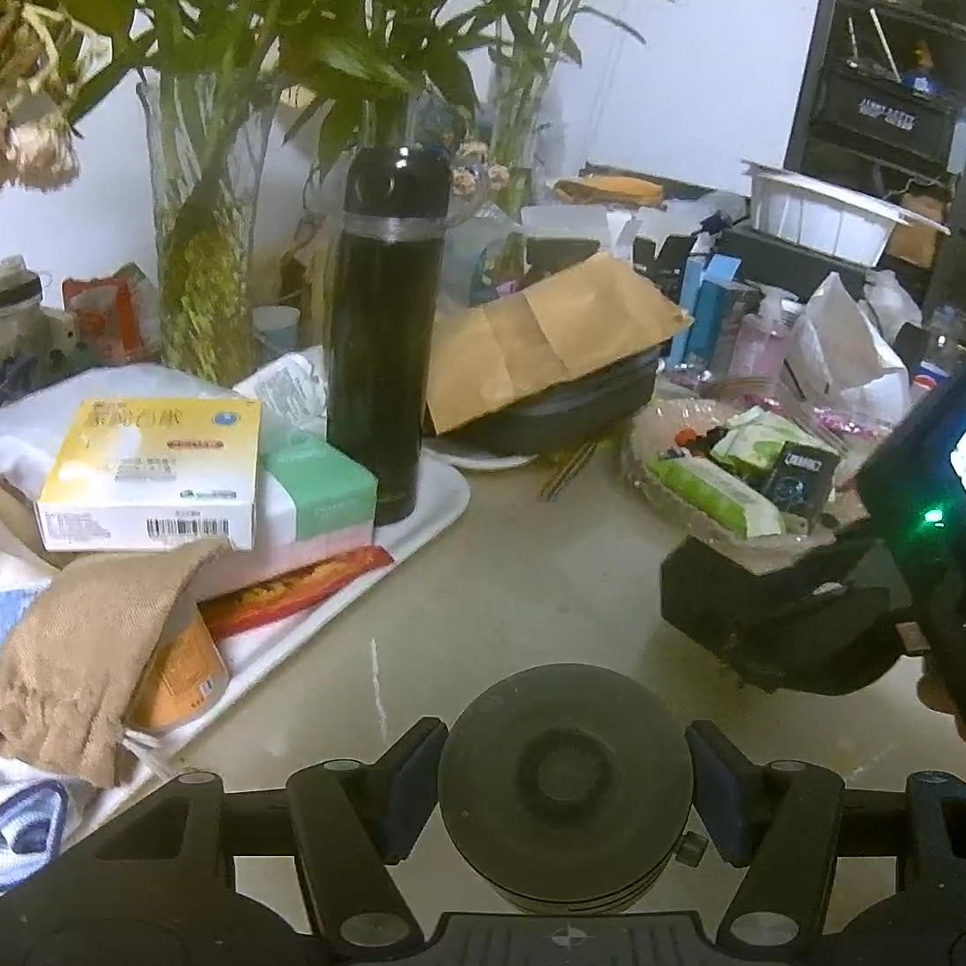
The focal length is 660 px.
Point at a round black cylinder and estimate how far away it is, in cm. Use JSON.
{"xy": [565, 795], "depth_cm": 12.8}
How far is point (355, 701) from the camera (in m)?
0.314
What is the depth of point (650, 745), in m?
0.135
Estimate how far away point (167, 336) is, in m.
0.367
